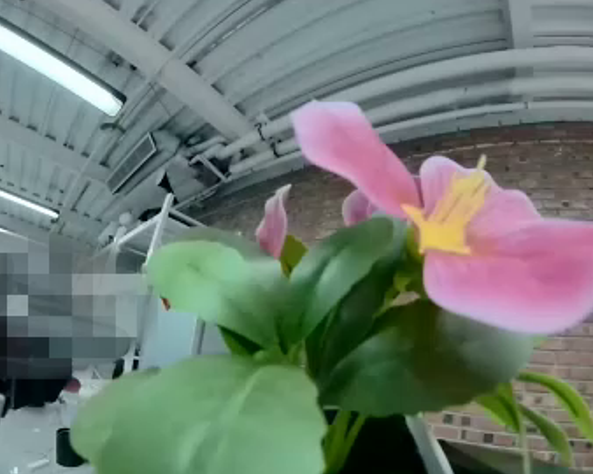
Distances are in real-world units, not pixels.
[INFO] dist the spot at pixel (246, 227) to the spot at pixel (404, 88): 1.5 metres.
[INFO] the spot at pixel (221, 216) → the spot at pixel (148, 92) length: 1.2 metres.
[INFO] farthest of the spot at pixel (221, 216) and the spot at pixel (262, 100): The spot at pixel (221, 216).
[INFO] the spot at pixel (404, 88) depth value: 1.4 metres.
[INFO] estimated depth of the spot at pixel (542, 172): 1.0 metres.
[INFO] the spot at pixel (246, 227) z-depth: 2.2 metres.
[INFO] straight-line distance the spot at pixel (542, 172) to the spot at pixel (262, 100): 1.9 metres.
